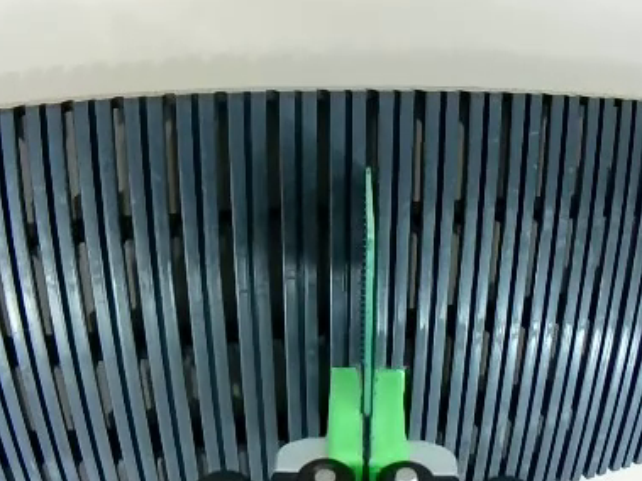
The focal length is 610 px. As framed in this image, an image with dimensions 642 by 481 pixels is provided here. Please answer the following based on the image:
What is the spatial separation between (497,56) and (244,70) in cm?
9.5

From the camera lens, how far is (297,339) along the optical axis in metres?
0.21

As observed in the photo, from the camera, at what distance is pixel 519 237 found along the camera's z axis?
21.8cm

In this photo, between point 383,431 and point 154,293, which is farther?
point 154,293

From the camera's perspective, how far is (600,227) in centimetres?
22.1

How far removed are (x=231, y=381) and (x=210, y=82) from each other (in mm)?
107

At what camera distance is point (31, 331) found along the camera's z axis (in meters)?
0.19

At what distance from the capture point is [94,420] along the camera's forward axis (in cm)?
20.8

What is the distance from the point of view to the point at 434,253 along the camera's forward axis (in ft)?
0.70

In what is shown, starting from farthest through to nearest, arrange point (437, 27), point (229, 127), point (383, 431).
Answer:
point (437, 27), point (229, 127), point (383, 431)

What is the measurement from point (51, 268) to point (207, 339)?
0.195 feet

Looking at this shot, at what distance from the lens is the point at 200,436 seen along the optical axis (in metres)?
0.22

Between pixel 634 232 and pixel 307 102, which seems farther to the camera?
pixel 634 232

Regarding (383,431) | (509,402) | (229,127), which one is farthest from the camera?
(509,402)

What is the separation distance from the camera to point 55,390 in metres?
0.20

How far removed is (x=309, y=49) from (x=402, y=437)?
13.8cm

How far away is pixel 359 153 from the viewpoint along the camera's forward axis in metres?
0.20

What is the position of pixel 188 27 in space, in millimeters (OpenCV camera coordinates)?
(-46, -72, 195)

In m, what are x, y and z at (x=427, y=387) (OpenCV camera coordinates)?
(0.042, 0.058, 0.231)

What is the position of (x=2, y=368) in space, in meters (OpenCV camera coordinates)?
(-0.116, 0.046, 0.195)

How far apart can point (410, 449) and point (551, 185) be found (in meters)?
0.13

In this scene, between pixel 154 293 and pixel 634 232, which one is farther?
pixel 634 232

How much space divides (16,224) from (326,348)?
0.12 metres
